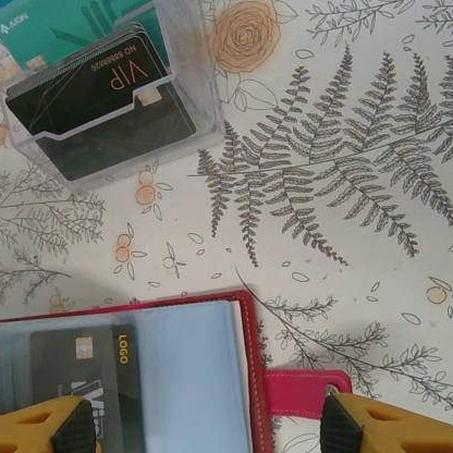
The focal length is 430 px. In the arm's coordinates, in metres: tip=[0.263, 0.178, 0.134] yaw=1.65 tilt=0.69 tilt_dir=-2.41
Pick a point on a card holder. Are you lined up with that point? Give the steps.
Card holder: pixel (295, 392)
Spot straight below the gripper: (323, 348)
Offset right in the picture ≈ -0.012 m
Offset up in the picture ≈ -0.021 m
Picture right, in the arm's axes = (cos(yaw), sin(yaw)) = (cos(1.65), sin(1.65)) = (-0.079, 0.997)
Picture up, in the arm's axes = (-sin(yaw), cos(yaw)) = (-0.997, -0.079)
Move = offset right · picture right + offset up · picture up = -0.012 · (-0.079, 0.997) + (-0.021) · (-0.997, -0.079) = (0.022, -0.010) m
Target = tip + move = (0.263, 0.178) + (0.022, -0.010) = (0.285, 0.168) m
Length of the move = √(0.022² + (-0.010)²) = 0.024 m
Lined up (within 0.02 m)? 0.024 ≥ 0.02, so no
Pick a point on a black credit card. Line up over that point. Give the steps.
Black credit card: pixel (70, 95)
Spot straight below the gripper: (323, 348)
Offset right in the picture ≈ -0.111 m
Offset up in the picture ≈ 0.126 m
Picture right, in the arm's axes = (cos(yaw), sin(yaw)) = (cos(1.65), sin(1.65)) = (-0.079, 0.997)
Picture up, in the arm's axes = (-sin(yaw), cos(yaw)) = (-0.997, -0.079)
Move = offset right · picture right + offset up · picture up = -0.111 · (-0.079, 0.997) + 0.126 · (-0.997, -0.079) = (-0.117, -0.121) m
Target = tip + move = (0.263, 0.178) + (-0.117, -0.121) = (0.146, 0.057) m
Length of the move = √((-0.117)² + (-0.121)²) = 0.168 m
Lined up already (within 0.02 m)? 0.168 ≥ 0.02, so no
